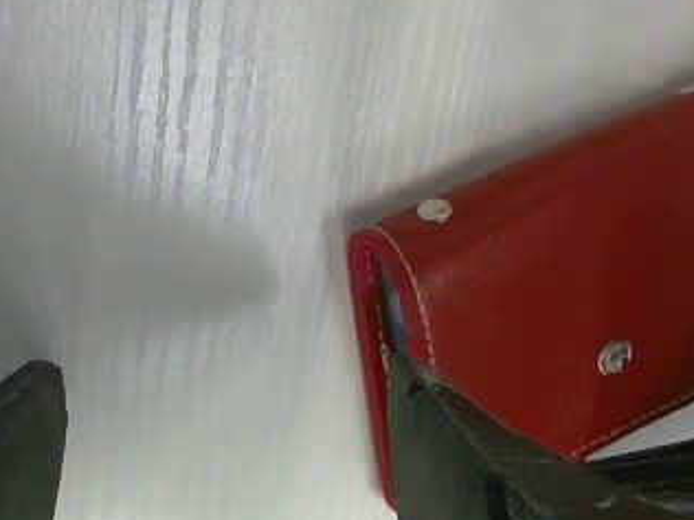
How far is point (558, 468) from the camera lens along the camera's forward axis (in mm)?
100

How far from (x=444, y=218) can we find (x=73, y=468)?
0.084 metres

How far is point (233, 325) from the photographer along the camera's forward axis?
0.163 meters

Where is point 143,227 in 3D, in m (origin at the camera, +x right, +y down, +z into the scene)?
(-0.035, -0.006, 0.146)

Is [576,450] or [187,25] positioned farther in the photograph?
[576,450]

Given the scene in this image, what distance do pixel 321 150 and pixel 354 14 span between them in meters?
0.025

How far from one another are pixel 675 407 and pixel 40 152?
0.536 feet

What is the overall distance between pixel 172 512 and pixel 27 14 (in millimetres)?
100

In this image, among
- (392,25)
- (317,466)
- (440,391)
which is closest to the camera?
(440,391)

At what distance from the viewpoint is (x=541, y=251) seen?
0.179 m

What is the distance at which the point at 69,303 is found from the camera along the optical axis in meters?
0.143

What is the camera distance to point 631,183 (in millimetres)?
187

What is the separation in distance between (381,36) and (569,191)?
0.051m

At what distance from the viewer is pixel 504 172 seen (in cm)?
17.9

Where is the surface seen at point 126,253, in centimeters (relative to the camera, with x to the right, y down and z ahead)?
(-3.8, -0.1, 14.5)

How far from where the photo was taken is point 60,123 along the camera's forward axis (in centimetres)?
13.2

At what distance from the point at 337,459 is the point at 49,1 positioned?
114 mm

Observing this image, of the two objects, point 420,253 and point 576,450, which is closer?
point 420,253

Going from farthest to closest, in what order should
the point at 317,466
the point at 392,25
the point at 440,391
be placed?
the point at 317,466, the point at 392,25, the point at 440,391

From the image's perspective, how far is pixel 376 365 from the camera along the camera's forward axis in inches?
7.06

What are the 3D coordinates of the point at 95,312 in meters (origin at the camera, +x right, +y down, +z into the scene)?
(-0.044, 0.009, 0.146)

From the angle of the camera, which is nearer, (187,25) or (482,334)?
(187,25)

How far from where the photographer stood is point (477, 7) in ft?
0.555
